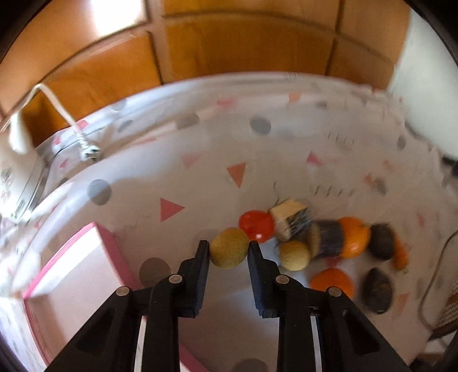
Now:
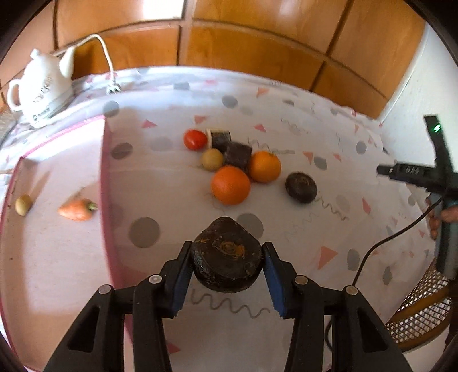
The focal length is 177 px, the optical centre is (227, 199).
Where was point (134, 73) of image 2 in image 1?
[108, 113]
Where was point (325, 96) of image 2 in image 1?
[341, 77]
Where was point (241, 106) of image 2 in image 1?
[277, 129]
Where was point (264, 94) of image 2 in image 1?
[296, 101]
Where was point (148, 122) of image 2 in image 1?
[166, 201]
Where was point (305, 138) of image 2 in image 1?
[356, 153]
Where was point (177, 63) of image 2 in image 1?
[162, 81]
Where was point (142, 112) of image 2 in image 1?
[147, 184]
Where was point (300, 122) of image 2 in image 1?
[343, 129]
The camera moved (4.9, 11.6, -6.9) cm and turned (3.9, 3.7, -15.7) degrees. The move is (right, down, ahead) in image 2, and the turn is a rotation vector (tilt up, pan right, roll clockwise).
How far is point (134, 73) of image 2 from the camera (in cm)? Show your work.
Same point in image 1: (108, 113)
Lens distortion: too large to triangulate
Estimated depth: about 30.2 cm
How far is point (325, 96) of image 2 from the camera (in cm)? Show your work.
Same point in image 1: (341, 77)
Lens distortion: too large to triangulate
Estimated depth: about 43.3 cm
